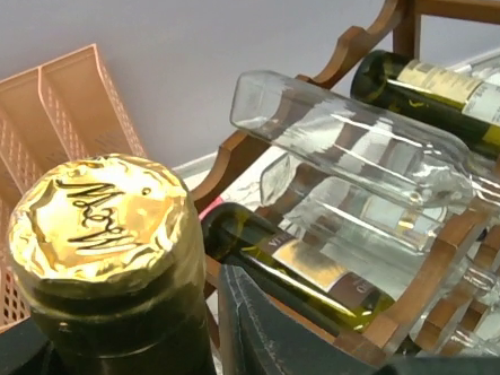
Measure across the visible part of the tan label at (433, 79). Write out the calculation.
Real size ≈ 7.7 cm
Endpoints: (402, 70), (472, 92)
Apparent size = √((472 − 402)² + (92 − 70)²) = 73 px
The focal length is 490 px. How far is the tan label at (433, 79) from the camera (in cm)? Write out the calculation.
Depth = focal length × real size / apparent size = 490 × 7.7 / 73 = 51.7 cm
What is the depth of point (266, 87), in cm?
43.2
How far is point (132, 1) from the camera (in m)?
0.66
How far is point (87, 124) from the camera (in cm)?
73.5
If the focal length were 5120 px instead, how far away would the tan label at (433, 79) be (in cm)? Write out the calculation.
Depth = focal length × real size / apparent size = 5120 × 7.7 / 73 = 540.1 cm
